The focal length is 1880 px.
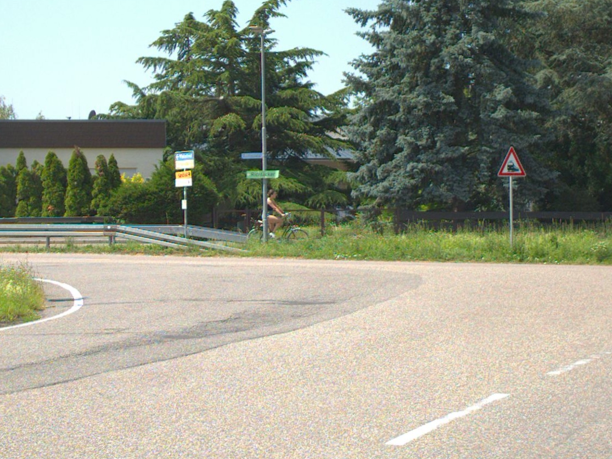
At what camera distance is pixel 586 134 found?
75281mm

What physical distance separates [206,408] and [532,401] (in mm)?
2494

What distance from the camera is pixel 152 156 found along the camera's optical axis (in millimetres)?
74143

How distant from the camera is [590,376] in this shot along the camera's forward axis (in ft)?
50.9

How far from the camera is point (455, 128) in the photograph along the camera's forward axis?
65.3 m

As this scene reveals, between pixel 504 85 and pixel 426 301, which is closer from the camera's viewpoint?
pixel 426 301

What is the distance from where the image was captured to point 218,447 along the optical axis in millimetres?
11027

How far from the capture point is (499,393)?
46.1ft

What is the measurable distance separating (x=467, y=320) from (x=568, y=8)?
50617 mm

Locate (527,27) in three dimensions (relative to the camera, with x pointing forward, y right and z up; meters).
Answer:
(71.62, 8.39, 7.61)

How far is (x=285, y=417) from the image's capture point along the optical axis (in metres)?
12.5

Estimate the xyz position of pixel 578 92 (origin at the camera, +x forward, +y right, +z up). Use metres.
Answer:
(69.75, 10.06, 5.03)

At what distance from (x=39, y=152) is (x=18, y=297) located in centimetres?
4192

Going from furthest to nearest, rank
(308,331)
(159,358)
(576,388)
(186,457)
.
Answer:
(308,331) → (159,358) → (576,388) → (186,457)

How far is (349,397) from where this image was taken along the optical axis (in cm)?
1364

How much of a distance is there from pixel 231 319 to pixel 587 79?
51.6 m

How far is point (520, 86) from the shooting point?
64475 millimetres

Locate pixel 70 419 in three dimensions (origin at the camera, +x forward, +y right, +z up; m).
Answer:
(12.18, -1.53, -1.23)

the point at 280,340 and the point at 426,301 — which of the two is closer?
the point at 280,340

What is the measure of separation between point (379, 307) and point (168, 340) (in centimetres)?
517

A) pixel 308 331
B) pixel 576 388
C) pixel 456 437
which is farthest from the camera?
pixel 308 331

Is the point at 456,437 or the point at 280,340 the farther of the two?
the point at 280,340

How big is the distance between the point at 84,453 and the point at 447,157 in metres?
54.7
